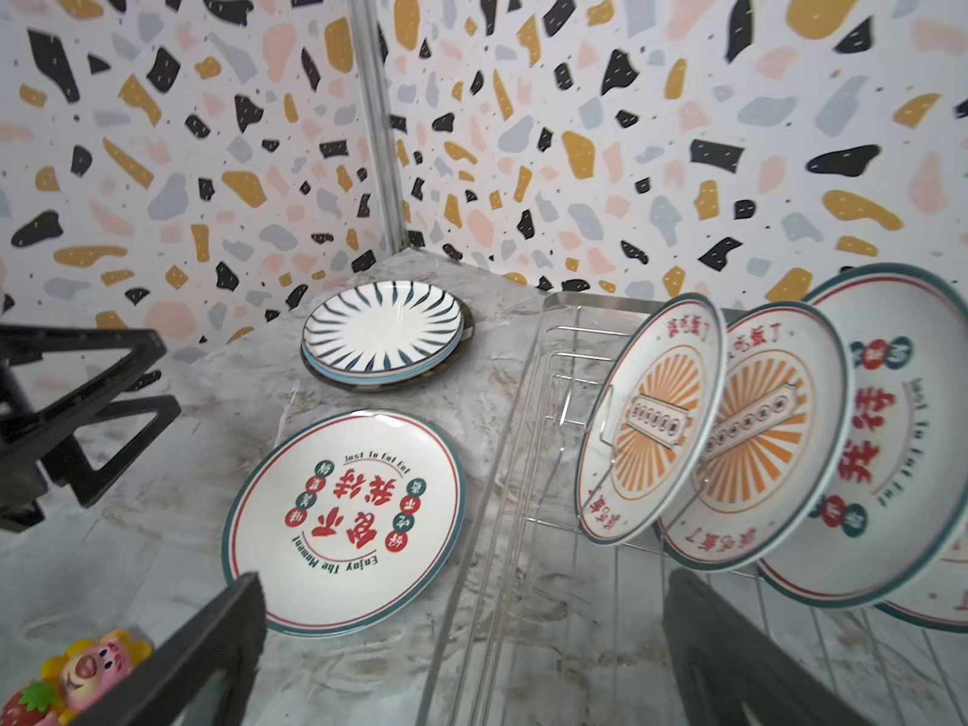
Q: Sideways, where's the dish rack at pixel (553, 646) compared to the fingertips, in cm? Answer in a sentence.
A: The lateral offset of the dish rack at pixel (553, 646) from the gripper fingertips is 6.2 cm right.
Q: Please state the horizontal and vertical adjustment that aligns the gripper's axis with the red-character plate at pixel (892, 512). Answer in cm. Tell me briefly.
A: You'd move 22.6 cm right and 7.5 cm down.
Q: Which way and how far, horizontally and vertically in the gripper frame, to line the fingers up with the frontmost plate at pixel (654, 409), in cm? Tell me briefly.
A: It's 14.2 cm right and 7.8 cm down.
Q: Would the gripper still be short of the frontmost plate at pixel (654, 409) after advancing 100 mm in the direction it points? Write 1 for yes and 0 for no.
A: 1
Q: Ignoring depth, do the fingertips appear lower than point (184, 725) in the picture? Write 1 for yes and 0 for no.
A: 0.
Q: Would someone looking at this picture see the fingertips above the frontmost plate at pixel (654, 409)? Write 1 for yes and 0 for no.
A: 0.
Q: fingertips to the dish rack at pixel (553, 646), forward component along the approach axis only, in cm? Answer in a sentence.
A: The gripper's remaining advance to be level with the dish rack at pixel (553, 646) is 10.4 cm.
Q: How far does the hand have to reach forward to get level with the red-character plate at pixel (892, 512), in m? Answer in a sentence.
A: The axial distance from the jaws to the red-character plate at pixel (892, 512) is 0.093 m.
